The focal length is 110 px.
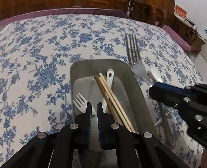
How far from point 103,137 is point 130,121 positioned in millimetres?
142

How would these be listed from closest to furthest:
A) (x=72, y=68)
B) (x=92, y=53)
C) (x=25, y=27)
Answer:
(x=72, y=68), (x=92, y=53), (x=25, y=27)

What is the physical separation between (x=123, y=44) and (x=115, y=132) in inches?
13.39

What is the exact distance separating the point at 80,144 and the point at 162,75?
321 mm

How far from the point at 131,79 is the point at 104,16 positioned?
0.476m

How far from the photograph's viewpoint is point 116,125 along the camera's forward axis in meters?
0.083

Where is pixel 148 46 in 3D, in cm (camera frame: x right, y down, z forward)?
(19.0, -15.2, 39.0)

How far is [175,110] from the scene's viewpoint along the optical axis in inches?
9.24

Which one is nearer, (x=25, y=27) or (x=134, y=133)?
(x=134, y=133)

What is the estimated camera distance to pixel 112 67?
230mm

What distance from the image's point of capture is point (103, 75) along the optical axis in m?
0.241

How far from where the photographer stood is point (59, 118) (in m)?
0.178

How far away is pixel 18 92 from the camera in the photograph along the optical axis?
181 mm

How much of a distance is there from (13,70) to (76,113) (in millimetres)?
218

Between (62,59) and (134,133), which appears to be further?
(62,59)

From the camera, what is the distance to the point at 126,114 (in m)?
0.207

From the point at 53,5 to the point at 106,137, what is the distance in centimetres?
127.3

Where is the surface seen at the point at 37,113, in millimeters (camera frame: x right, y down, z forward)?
(-127, 60, 169)

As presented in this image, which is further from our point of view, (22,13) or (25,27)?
(22,13)

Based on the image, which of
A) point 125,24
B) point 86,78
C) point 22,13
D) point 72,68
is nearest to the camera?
point 72,68

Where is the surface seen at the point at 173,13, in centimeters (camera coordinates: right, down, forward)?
(110.8, -103.7, 106.2)

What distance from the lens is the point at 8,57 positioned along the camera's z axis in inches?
8.95

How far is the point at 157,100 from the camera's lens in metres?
0.115
